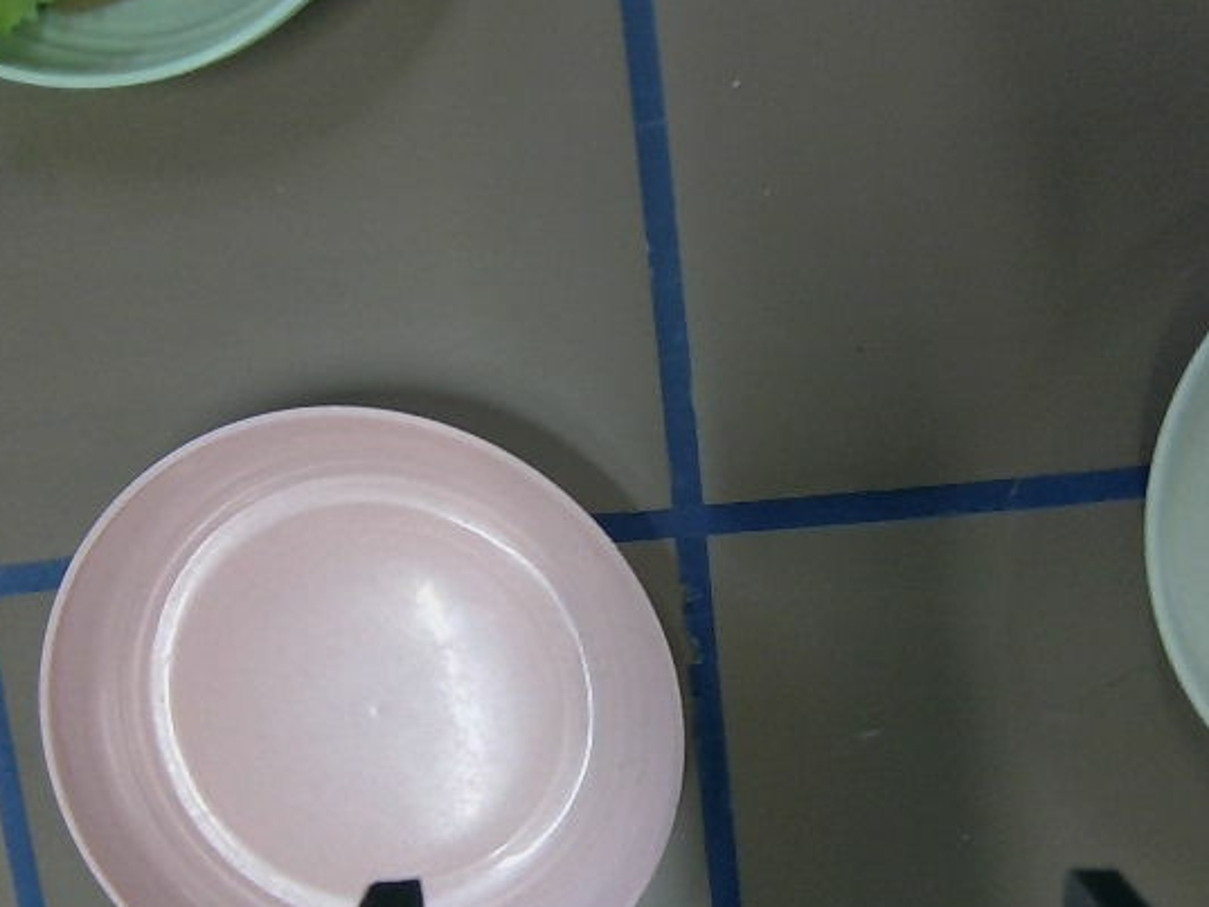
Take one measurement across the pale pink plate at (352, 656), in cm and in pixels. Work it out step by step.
Actual span ≈ 20.4 cm
Opposite edges: (41, 679), (681, 748)
Apparent span = √((681 − 41)² + (748 − 679)²) = 644 px
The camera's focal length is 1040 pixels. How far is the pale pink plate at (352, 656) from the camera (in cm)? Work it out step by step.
Distance from the camera = focal length × actual span ÷ apparent span = 1040 × 20.4 ÷ 644 = 32.9 cm
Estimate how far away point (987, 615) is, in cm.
33.0
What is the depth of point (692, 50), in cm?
31.0
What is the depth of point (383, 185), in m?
0.321
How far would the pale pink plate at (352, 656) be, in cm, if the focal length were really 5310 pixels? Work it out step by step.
Distance from the camera = focal length × actual span ÷ apparent span = 5310 × 20.4 ÷ 644 = 168.2 cm
